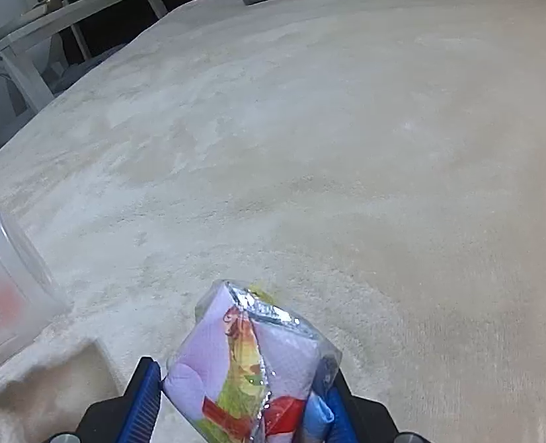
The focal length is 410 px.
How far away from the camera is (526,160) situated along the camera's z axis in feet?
0.754

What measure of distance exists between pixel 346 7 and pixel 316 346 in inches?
30.99

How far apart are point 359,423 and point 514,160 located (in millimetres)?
223

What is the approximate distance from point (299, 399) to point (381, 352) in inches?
3.34

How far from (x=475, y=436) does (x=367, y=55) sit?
0.422 m

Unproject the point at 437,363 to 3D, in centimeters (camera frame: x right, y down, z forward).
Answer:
(7.0, 5.7, 15.3)

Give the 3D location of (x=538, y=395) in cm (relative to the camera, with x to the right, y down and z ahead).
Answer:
(10.9, 6.5, 12.6)

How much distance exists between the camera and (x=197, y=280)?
23.4cm

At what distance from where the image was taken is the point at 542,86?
30.0 cm

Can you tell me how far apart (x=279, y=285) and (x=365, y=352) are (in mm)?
62

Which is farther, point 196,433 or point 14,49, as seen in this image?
point 14,49

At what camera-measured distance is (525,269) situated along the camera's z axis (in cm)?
17.2

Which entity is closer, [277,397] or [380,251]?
[277,397]

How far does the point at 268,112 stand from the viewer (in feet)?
1.230

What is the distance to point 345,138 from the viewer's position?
301mm

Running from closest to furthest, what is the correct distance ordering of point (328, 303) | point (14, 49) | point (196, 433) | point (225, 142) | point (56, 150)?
point (196, 433) → point (328, 303) → point (225, 142) → point (56, 150) → point (14, 49)

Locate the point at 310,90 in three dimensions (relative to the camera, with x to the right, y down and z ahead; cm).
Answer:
(3.9, -13.3, 39.4)

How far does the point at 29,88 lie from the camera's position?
0.909 metres

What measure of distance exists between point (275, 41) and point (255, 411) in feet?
2.036

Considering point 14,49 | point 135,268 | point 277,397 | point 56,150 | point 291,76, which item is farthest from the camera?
point 14,49

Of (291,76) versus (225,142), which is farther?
(291,76)

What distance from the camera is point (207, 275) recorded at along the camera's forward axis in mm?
235

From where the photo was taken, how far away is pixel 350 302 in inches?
7.48
